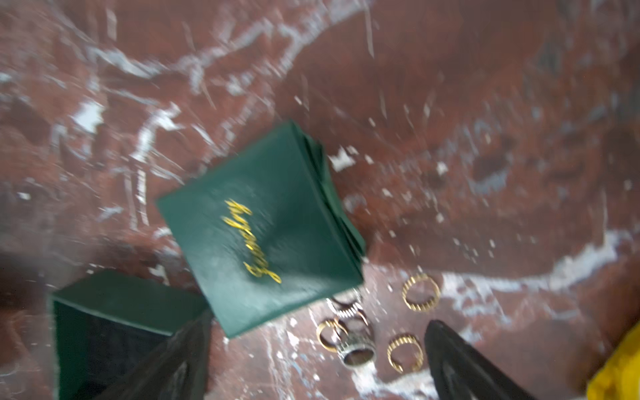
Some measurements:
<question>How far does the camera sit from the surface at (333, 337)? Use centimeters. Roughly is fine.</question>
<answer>Roughly 14 centimetres from the viewpoint.</answer>
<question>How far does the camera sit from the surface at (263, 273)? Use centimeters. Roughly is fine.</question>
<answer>Roughly 12 centimetres from the viewpoint.</answer>
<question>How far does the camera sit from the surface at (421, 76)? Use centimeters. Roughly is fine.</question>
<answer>Roughly 11 centimetres from the viewpoint.</answer>
